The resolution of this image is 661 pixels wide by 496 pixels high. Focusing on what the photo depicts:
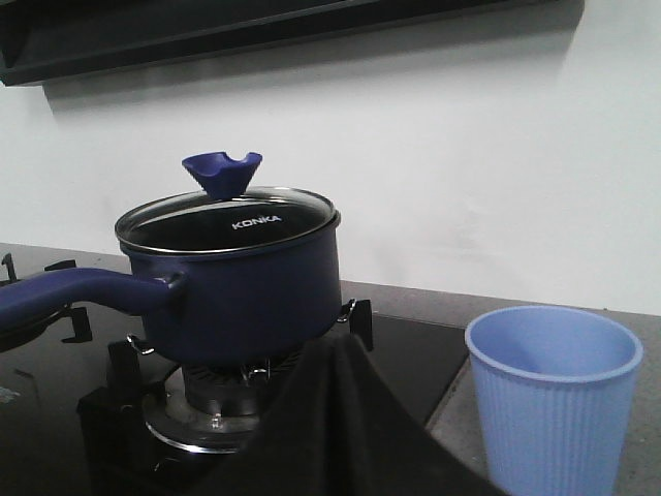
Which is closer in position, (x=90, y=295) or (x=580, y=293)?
(x=90, y=295)

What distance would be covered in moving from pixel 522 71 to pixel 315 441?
19.86 inches

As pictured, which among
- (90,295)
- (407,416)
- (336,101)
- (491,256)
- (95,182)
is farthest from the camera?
(95,182)

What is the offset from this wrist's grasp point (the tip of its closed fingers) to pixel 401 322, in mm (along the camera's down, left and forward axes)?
(56, -68, 402)

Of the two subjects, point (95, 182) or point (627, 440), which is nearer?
point (627, 440)

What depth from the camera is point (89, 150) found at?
2.873 ft

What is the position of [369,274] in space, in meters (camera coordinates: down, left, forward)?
(0.048, -0.045, 0.658)

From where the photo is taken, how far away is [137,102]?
78.5 centimetres

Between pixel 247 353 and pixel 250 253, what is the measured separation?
71mm

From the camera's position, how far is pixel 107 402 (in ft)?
1.434

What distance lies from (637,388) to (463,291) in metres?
0.227

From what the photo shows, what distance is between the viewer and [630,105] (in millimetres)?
461

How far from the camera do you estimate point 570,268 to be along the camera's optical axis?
52.6 centimetres

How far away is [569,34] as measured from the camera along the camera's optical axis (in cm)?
47.2

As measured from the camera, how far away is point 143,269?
1.128 ft

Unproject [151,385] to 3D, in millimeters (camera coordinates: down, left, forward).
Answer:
(123, 152, 421)

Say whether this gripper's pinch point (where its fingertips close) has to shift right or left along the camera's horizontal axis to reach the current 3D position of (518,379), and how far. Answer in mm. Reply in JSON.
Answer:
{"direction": "right", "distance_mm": 84}

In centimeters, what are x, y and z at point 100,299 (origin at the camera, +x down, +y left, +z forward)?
(3.4, 12.9, 28.1)

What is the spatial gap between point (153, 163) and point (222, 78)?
202 millimetres

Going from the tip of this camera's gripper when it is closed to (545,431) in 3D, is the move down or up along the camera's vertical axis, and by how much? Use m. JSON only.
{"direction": "down", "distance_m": 0.057}

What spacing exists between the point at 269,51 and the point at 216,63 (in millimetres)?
91

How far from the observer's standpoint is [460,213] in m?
0.570

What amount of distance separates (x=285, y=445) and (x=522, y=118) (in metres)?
0.503

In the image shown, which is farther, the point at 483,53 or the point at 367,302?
the point at 483,53

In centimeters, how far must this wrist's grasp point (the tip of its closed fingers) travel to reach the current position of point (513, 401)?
15.4

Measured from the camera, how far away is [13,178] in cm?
102.5

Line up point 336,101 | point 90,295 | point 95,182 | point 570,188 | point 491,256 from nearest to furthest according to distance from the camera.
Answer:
point 90,295 < point 570,188 < point 491,256 < point 336,101 < point 95,182
